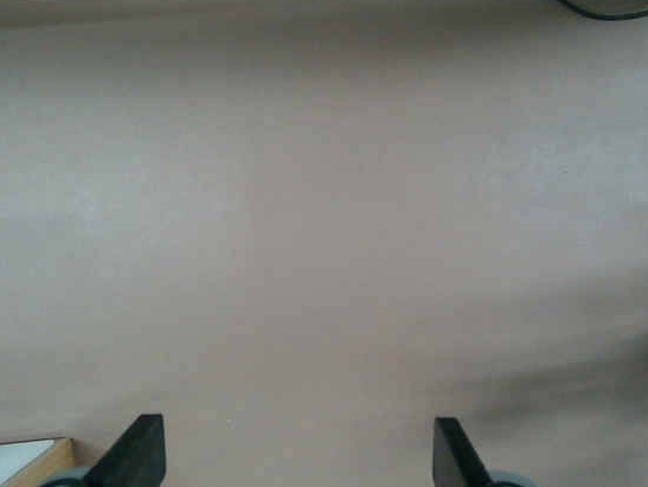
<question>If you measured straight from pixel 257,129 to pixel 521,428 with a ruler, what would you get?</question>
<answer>48.6 centimetres</answer>
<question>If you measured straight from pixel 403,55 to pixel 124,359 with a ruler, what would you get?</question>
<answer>49.2 centimetres</answer>
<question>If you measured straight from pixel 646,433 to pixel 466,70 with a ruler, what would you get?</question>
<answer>50.0 centimetres</answer>
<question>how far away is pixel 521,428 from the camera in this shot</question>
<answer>55.1 centimetres</answer>
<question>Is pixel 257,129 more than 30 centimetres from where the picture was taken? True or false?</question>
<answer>True</answer>
